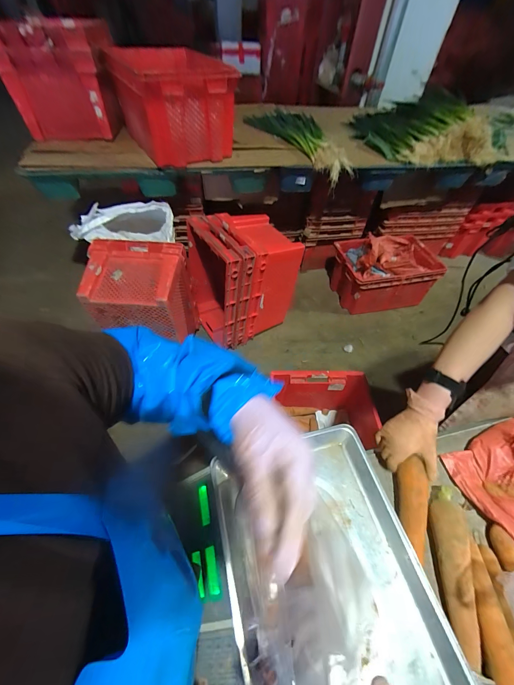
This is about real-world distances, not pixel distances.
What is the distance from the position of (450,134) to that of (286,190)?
0.937m

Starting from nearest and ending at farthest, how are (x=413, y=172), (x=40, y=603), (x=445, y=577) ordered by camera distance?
(x=40, y=603)
(x=445, y=577)
(x=413, y=172)

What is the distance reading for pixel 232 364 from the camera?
1.046 ft

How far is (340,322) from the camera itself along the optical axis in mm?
1970

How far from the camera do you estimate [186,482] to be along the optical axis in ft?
1.604

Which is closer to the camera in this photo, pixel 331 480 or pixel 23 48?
pixel 331 480

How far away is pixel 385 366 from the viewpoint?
1699 millimetres

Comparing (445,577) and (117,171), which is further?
(117,171)

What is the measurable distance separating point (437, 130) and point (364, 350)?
1.330 m

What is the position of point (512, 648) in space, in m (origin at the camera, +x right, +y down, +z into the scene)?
(0.355, 0.428, 0.385)

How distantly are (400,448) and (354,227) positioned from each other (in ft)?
6.290

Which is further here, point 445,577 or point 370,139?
point 370,139

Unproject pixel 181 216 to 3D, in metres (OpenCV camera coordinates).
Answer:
(-0.468, -0.763, 1.746)

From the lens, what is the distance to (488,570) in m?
0.462

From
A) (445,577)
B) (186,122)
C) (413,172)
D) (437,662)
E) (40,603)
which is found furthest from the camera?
(413,172)

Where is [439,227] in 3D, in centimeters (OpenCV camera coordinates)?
(138.5, -87.3, 220.8)

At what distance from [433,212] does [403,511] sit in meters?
2.221

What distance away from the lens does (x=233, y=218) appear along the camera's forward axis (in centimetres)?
157.5

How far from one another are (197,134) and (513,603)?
1.725 m

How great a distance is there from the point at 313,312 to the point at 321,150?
929mm

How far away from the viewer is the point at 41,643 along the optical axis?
0.147m

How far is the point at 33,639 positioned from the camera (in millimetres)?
144

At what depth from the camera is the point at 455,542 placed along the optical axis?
0.460m
